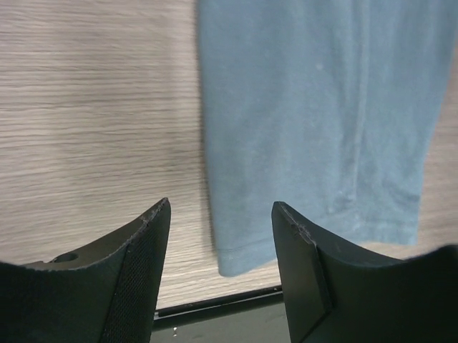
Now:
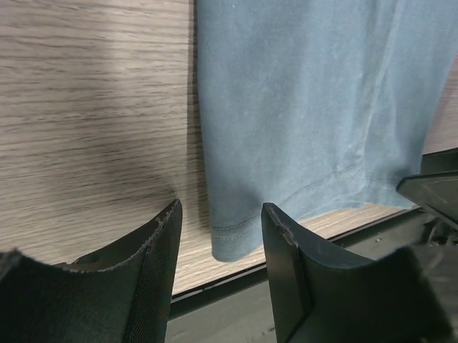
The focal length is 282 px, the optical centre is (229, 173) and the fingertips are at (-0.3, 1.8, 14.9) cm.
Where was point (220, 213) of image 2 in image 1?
[224, 237]
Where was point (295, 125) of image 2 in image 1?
[281, 176]
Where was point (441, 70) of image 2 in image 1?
[425, 128]
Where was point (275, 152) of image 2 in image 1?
[266, 196]
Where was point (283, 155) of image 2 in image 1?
[272, 199]
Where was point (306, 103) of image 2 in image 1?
[290, 160]
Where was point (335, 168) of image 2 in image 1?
[327, 210]
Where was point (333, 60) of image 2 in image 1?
[311, 128]
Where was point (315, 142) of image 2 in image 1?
[304, 189]
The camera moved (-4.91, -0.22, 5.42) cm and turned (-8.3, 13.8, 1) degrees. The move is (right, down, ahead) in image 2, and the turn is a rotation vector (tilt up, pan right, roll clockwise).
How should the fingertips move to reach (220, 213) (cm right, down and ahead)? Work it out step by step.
Same point in image 1: (224, 237)
Lens distortion: small
With the camera's turn undone = (224, 237) rotated by (8.3, -13.8, -1) degrees = (156, 197)
Shift in x = 156 - 220 = -64 px
Pixels from centre = 156 - 229 = -73 px
Depth = (focal length × move right - pixels from centre × move ahead) / shift = (282 × (-4.91) - (-73) × 5.42) / (-64) = (-1384.62 - (-395.66)) / (-64) = -988.96 / (-64) = 15.5 cm
Right of the camera = (x - centre x) × depth / focal length = (220 - 229) × 15.5 / 282 = -0.5 cm
Down from the camera = (y - centre y) × depth / focal length = (213 - 173) × 15.5 / 282 = 2.2 cm
Offset = (right, down, depth) - fingertips = (-0.5, 2.2, 15.5) - (-0.3, 1.8, 14.9) = (-0.2, 0.4, 0.6) cm
Would the fingertips close on that exact spot? yes
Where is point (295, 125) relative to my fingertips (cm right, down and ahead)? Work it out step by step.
Same point in image 1: (281, 176)
Lens distortion: small
With the camera's turn undone = (281, 176) rotated by (8.3, -13.8, -1) degrees = (212, 135)
Shift in x = 212 - 295 = -83 px
Pixels from centre = 212 - 229 = -17 px
Depth = (focal length × move right - pixels from centre × move ahead) / shift = (282 × (-4.91) - (-17) × 5.42) / (-83) = (-1384.62 - (-92.14)) / (-83) = -1292.48 / (-83) = 15.6 cm
Right of the camera = (x - centre x) × depth / focal length = (295 - 229) × 15.6 / 282 = 3.7 cm
Down from the camera = (y - centre y) × depth / focal length = (125 - 173) × 15.6 / 282 = -2.7 cm
Offset = (right, down, depth) - fingertips = (3.7, -2.7, 15.6) - (-0.3, 1.8, 14.9) = (4.0, -4.5, 0.7) cm
Would the fingertips close on that exact spot? no
